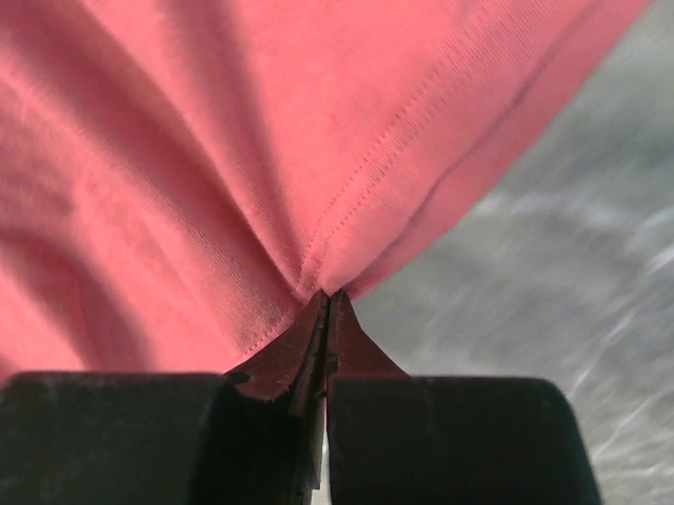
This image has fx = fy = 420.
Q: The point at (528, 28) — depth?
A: About 10.1 cm.
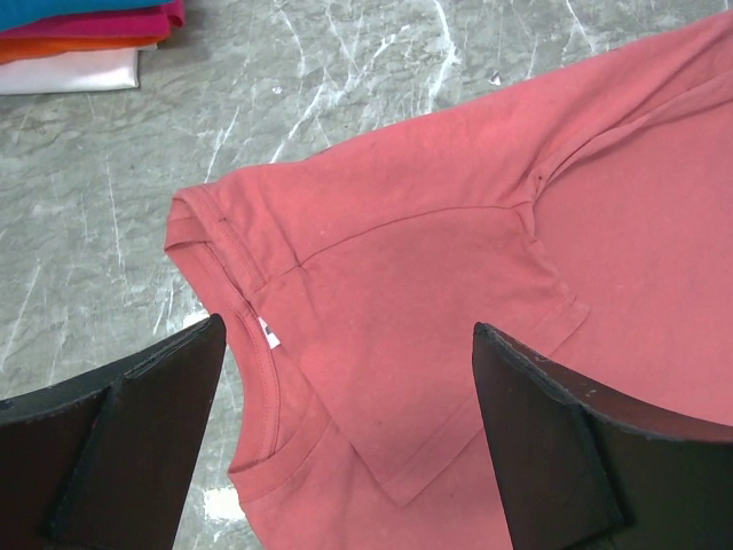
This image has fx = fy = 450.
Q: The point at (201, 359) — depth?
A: About 12.9 cm.
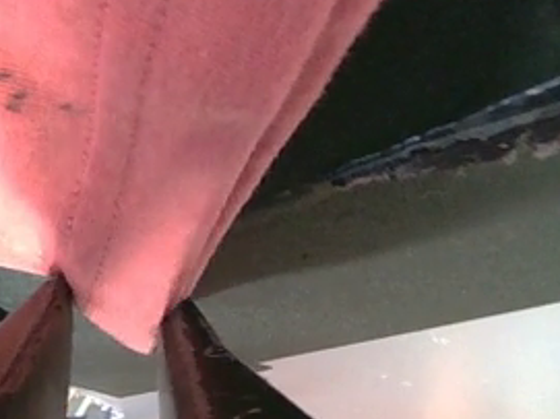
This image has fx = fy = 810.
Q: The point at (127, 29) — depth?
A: About 8.1 cm.
